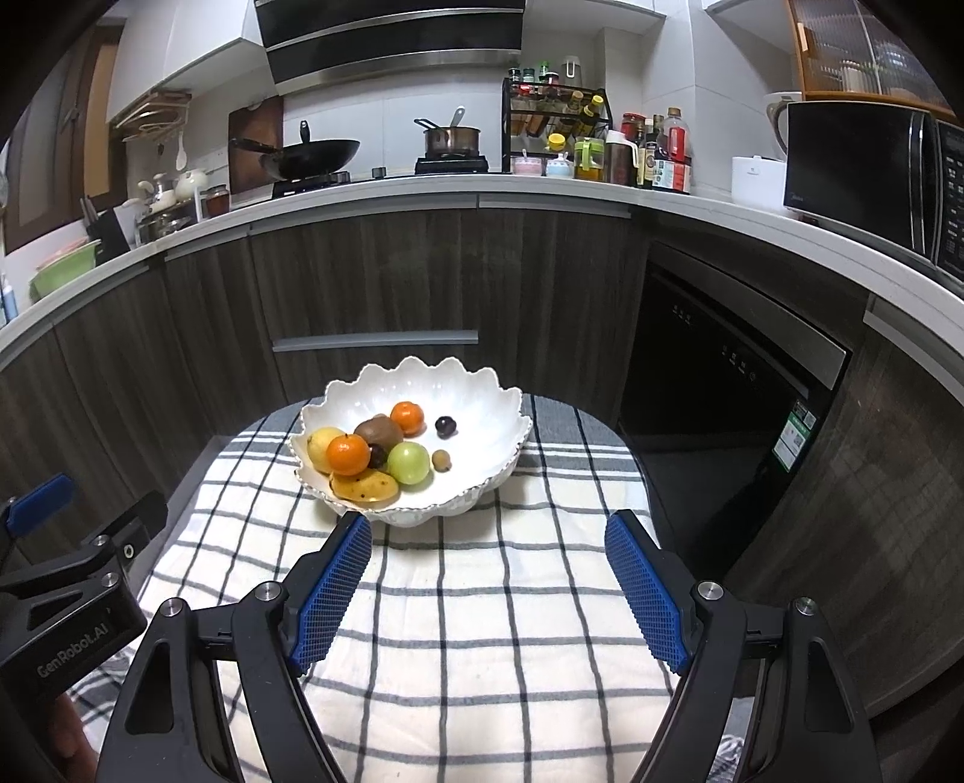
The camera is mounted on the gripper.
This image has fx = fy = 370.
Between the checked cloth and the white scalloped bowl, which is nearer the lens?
The checked cloth.

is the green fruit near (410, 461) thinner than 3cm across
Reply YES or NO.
NO.

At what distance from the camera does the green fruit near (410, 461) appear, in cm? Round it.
~40cm.

